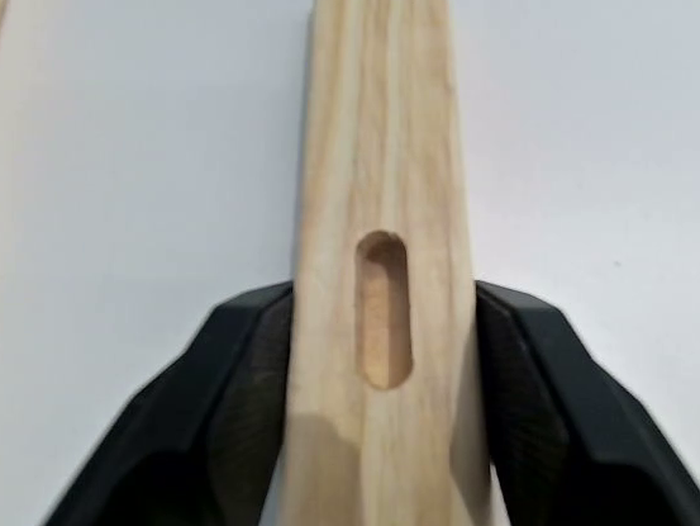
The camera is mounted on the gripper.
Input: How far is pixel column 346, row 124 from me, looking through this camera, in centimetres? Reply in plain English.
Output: Pixel column 346, row 124 lies at roughly 9.8 centimetres from the camera.
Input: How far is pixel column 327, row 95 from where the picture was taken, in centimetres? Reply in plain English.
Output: From where the picture was taken, pixel column 327, row 95 is about 10.1 centimetres away.
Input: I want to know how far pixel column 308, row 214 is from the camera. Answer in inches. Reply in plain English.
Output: From the lens, pixel column 308, row 214 is about 3.6 inches away.
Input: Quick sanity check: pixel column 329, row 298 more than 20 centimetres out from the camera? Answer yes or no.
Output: no
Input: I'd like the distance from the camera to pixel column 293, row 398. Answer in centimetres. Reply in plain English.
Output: Measured from the camera, pixel column 293, row 398 is 7.6 centimetres away.
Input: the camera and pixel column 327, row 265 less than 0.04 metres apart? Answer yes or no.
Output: no
